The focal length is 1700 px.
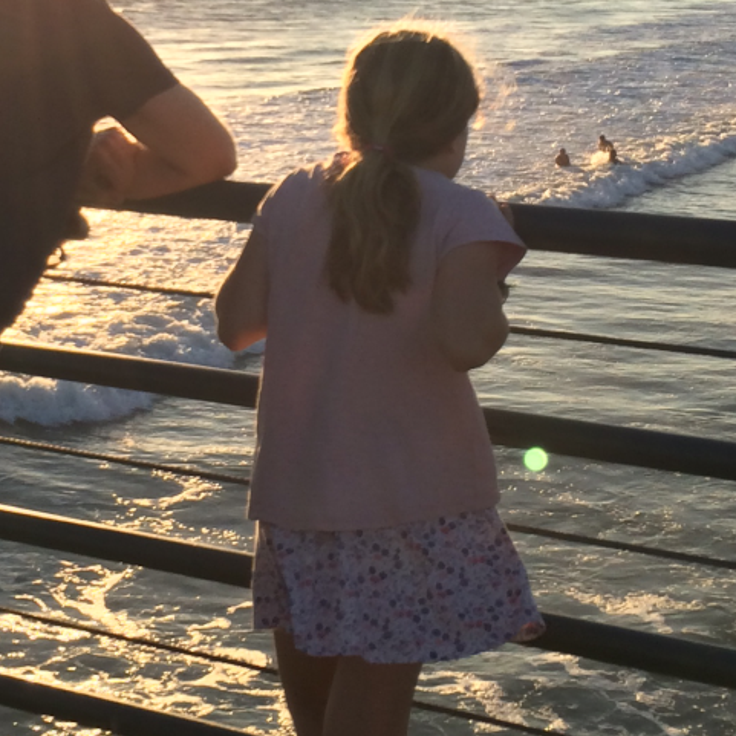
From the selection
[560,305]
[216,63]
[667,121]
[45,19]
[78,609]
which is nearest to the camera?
[45,19]

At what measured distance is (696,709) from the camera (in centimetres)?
525

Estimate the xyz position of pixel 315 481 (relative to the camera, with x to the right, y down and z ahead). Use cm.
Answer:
(-7, 14, 212)

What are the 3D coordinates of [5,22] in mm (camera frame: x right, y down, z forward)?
(-400, -381, 1850)

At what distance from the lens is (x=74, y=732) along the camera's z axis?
5.10 meters

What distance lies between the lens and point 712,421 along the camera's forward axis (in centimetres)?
817

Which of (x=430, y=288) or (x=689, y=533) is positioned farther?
(x=689, y=533)

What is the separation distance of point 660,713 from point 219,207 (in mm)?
3305

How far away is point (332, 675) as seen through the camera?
7.68 feet

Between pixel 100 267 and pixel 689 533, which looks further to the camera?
pixel 100 267

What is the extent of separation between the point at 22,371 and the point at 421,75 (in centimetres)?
100

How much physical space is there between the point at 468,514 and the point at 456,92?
53 cm

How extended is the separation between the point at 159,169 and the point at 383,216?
0.31 m

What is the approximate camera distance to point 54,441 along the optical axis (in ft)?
27.8

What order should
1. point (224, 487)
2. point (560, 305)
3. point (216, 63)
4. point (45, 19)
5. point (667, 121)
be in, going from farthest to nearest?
point (216, 63) → point (667, 121) → point (560, 305) → point (224, 487) → point (45, 19)

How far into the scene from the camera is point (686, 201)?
1636 cm

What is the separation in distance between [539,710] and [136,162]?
344cm

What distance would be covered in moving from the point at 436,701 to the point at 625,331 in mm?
5221

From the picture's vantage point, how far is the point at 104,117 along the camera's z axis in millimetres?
1924

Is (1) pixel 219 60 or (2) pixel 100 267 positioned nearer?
(2) pixel 100 267

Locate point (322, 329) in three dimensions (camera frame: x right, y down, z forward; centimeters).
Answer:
(-6, -5, 211)

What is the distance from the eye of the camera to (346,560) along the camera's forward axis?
7.00 feet

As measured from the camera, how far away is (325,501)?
6.95 ft
